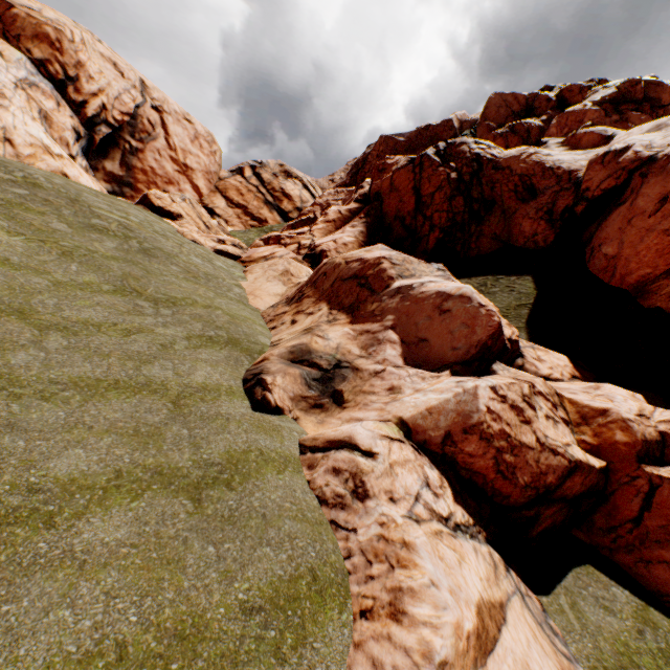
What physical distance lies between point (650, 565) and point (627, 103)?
5747 centimetres

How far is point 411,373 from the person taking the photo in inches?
460

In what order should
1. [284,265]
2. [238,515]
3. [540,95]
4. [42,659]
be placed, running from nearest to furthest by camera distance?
[42,659] < [238,515] < [284,265] < [540,95]

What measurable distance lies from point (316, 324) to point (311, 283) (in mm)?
4594

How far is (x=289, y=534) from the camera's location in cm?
682

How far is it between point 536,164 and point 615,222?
10718 mm

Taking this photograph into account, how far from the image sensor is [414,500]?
804cm

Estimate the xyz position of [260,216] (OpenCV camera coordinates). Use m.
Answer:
(-11.47, -18.21, 51.34)

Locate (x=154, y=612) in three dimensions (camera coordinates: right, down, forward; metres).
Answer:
(-2.78, 4.28, 5.16)

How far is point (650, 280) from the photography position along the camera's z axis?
1834cm

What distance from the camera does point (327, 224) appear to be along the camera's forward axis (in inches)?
1435

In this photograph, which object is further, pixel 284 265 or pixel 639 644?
pixel 284 265

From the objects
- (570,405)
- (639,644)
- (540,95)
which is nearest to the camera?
(639,644)

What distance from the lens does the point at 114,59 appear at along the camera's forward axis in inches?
1423

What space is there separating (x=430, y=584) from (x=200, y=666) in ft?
12.5

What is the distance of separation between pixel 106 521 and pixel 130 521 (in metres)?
0.39

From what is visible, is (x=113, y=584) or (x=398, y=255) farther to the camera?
(x=398, y=255)

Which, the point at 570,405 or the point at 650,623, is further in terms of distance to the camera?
the point at 570,405

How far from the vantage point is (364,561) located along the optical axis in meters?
6.80

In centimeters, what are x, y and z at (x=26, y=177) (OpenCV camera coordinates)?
(-1644, -840, 1786)

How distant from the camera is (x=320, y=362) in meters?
12.8

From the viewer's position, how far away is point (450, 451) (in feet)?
30.6

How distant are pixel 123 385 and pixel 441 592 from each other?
28.9 feet
